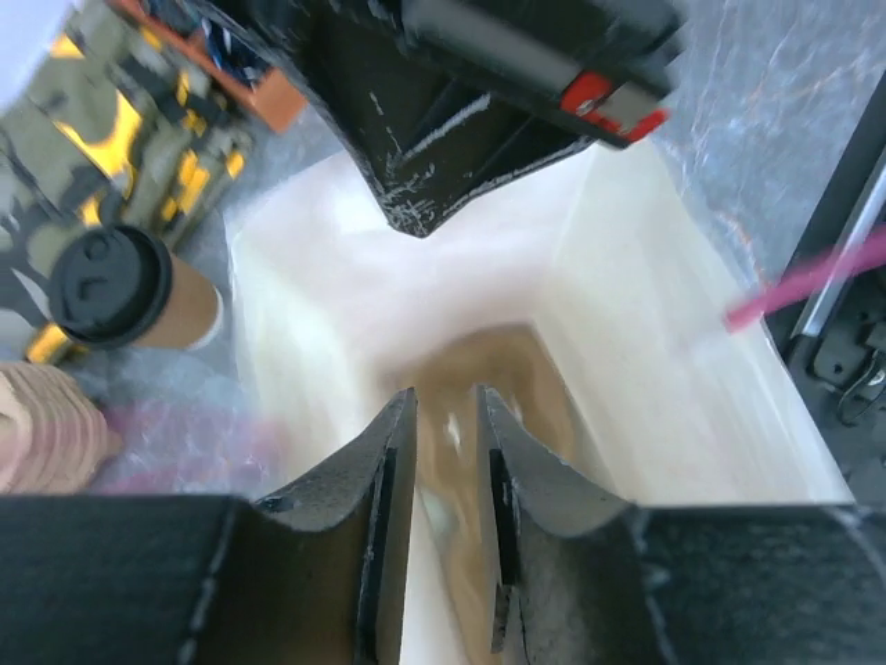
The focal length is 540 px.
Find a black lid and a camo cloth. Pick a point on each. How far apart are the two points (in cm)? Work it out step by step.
Black lid: pixel (112, 276), depth ≈ 35.3 cm
Camo cloth: pixel (121, 135), depth ≈ 45.5 cm
Offset across the image ≈ 14.3 cm
Depth offset = 45.5 − 35.3 = 10.2 cm
Straight-line distance = √(offset across the image² + depth offset²) = √(14.3² + 10.2²) = 17.6 cm
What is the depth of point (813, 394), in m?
0.356
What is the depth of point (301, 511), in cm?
7.0
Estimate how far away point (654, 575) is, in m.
0.033
